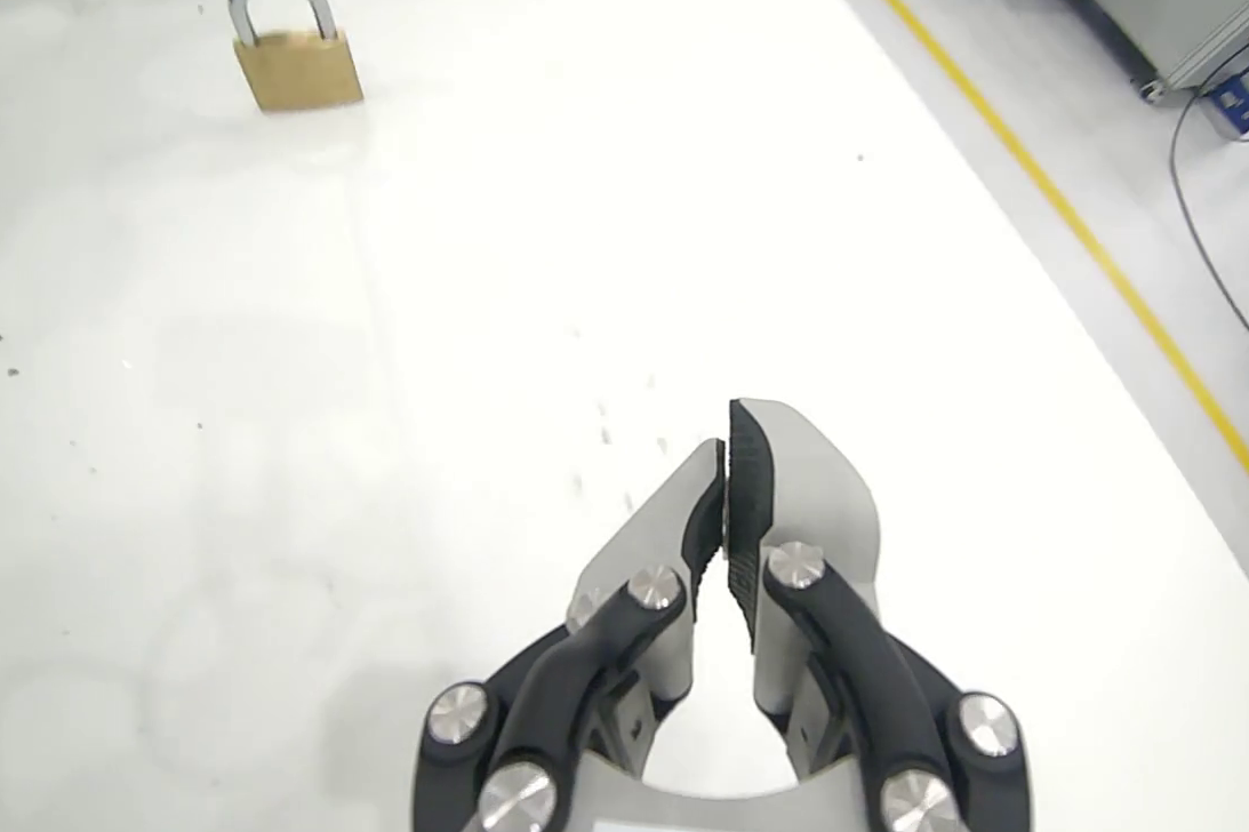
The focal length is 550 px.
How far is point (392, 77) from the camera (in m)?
0.262
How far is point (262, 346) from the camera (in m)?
0.204
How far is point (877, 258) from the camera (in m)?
0.312
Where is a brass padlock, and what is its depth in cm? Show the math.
Location: (293, 71)
Edges: (237, 53), (334, 23)
Span in pixels = √((334 − 237)² + (53 − 23)²) = 102 px
True span ≈ 4.2 cm
Distance from the camera = focal length × true span ÷ span in pixels = 550 × 4.2 ÷ 102 = 22.6 cm
